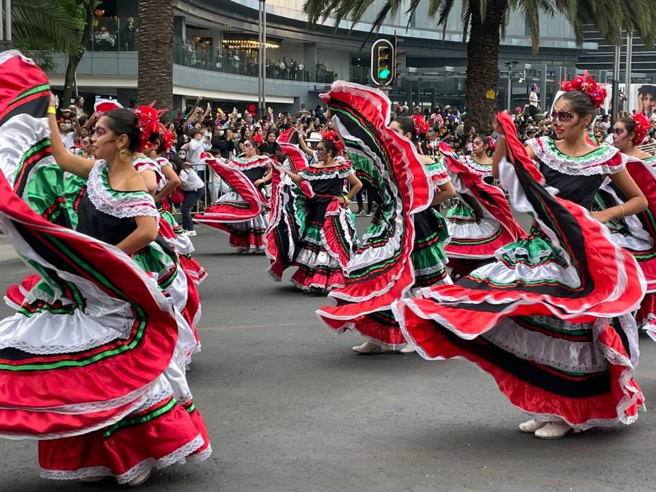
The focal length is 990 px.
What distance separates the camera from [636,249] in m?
7.91

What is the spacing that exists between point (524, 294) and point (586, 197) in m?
0.93

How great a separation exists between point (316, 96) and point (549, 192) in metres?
42.9

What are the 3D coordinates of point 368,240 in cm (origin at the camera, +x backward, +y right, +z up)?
(-780, 32, 5)

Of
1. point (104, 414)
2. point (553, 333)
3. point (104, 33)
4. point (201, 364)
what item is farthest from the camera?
point (104, 33)

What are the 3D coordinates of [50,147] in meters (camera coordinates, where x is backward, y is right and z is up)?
(-4.83, -1.36, 0.48)

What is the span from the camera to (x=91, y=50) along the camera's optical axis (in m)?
32.7

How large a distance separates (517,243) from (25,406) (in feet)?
9.52

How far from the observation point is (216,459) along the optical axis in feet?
16.7

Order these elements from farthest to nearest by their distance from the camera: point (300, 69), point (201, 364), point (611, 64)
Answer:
point (611, 64)
point (300, 69)
point (201, 364)

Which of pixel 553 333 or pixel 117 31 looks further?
pixel 117 31

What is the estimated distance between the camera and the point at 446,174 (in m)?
8.15

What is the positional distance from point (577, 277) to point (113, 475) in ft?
8.51

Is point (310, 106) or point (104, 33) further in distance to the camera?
point (310, 106)

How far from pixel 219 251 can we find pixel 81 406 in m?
10.8

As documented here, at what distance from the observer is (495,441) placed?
17.9 feet

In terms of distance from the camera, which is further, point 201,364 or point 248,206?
point 248,206

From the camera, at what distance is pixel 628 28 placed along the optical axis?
21.6 m

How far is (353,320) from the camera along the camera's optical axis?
24.7 feet

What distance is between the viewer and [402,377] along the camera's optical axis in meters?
7.00

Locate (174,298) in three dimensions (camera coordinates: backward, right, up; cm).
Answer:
(-629, -98, -33)

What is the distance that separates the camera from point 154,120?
5.01m

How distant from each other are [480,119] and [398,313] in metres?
16.8
